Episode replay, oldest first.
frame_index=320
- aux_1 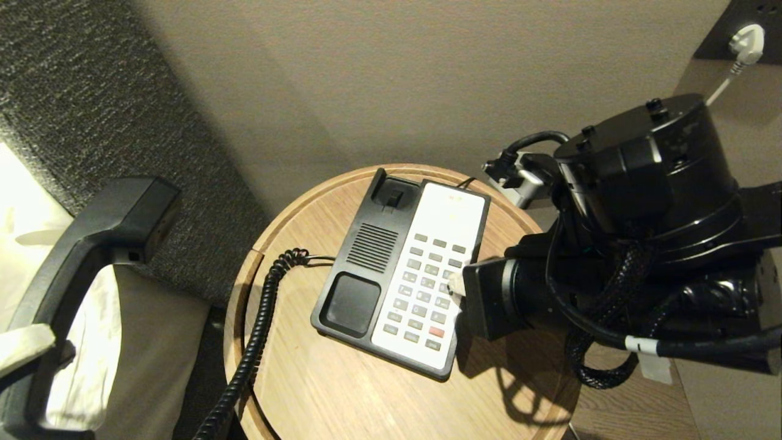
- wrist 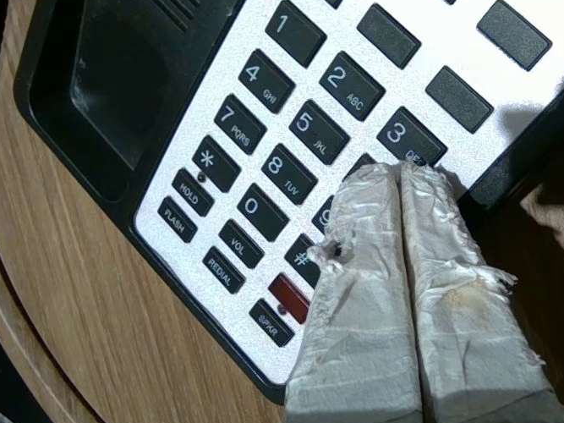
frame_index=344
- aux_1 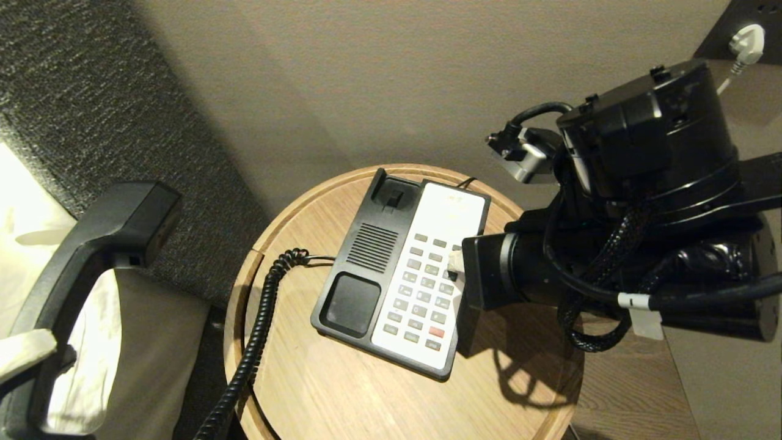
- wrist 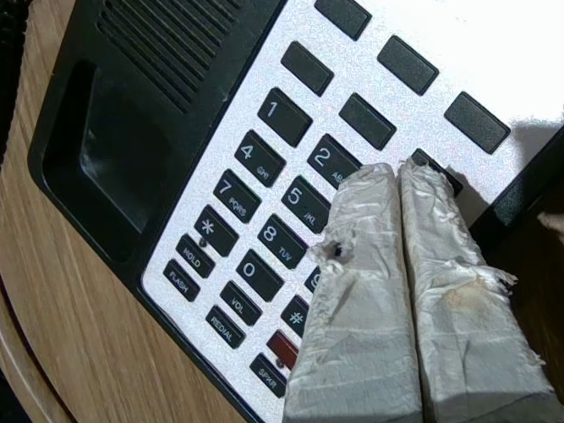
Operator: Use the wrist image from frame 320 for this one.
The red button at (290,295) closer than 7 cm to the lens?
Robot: No
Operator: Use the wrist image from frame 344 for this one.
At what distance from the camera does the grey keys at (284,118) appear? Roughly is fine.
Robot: The depth of the grey keys at (284,118) is 16 cm.
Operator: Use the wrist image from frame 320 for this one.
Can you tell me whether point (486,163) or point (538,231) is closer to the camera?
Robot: From the camera's viewpoint, the closer of point (486,163) and point (538,231) is point (486,163).
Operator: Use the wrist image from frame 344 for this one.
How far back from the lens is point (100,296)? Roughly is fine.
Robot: The camera sees point (100,296) at a depth of 26 cm.
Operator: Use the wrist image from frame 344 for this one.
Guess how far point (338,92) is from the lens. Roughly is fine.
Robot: Point (338,92) lies at roughly 15 cm from the camera.
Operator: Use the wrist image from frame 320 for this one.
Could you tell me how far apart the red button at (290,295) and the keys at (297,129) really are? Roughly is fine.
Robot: The straight-line distance between the red button at (290,295) and the keys at (297,129) is 5 cm.
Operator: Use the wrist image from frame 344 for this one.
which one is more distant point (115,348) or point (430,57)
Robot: Between point (430,57) and point (115,348), the one that lies farther from the camera is point (115,348).
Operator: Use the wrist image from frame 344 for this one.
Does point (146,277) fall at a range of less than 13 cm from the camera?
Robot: No
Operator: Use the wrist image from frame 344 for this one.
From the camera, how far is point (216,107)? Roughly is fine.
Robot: In camera coordinates, point (216,107) has a depth of 17 cm.
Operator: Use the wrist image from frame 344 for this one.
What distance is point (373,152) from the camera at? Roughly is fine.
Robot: The image puts point (373,152) at a depth of 14 cm.
